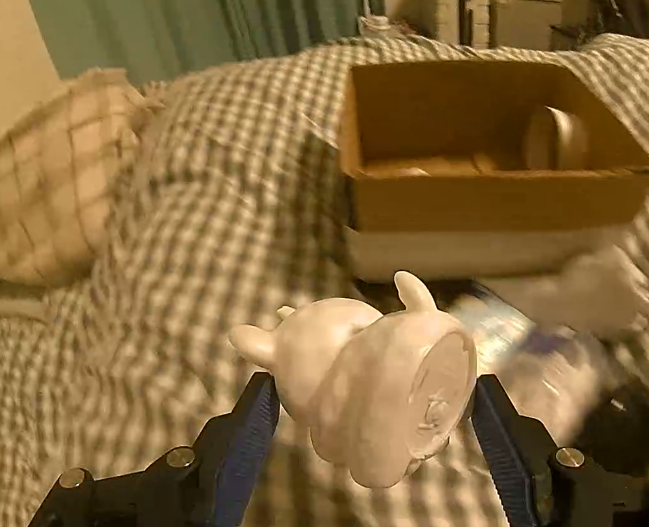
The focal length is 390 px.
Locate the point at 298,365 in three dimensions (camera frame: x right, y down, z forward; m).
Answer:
(-0.007, 0.027, 0.102)

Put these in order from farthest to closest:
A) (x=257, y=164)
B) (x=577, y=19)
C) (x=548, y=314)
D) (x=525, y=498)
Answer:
(x=577, y=19), (x=257, y=164), (x=548, y=314), (x=525, y=498)

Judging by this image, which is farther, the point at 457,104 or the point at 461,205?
the point at 457,104

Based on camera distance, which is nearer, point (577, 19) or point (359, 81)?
point (359, 81)

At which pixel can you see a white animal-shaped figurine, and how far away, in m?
(381, 381), 0.084 m

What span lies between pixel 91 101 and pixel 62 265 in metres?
0.192

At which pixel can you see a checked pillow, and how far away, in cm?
(45, 178), 36.3 cm

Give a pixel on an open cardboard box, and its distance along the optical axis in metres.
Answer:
(490, 202), 0.214 metres

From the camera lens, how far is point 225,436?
7.9 cm

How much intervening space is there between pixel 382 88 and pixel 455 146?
0.102m

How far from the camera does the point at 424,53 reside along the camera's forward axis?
1.695 ft

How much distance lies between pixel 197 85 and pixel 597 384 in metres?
0.479

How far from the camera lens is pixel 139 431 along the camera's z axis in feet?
0.608

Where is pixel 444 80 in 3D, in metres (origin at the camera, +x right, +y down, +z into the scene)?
(0.110, -0.177, 0.333)

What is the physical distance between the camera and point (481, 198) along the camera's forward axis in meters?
0.213

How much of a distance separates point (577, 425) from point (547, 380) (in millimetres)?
34

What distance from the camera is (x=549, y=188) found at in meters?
0.202

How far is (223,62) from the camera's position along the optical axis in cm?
193.3

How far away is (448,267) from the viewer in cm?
25.7

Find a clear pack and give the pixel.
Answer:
(523, 349)

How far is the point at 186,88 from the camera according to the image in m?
0.409
